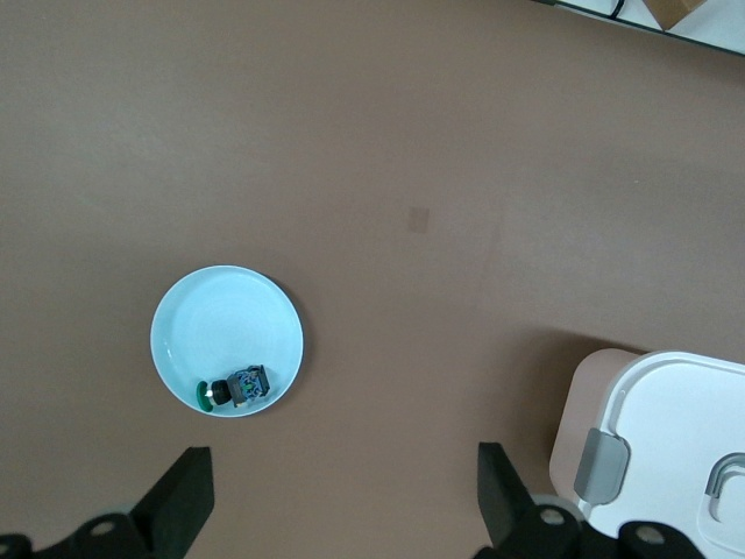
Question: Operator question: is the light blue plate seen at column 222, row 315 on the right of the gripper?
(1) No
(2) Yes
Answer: 1

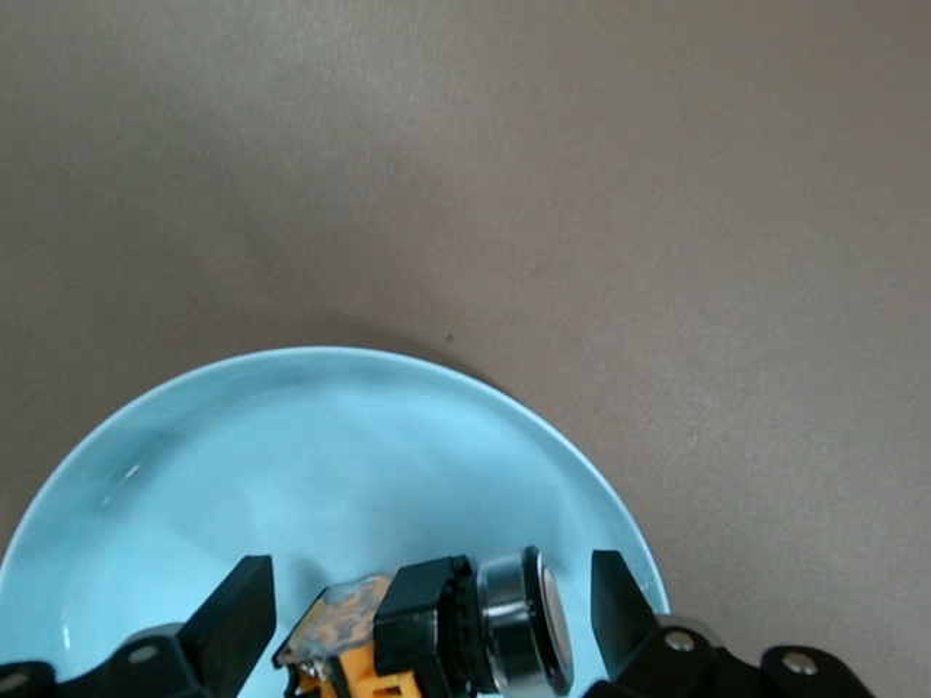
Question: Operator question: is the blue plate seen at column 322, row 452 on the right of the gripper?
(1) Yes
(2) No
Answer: 2

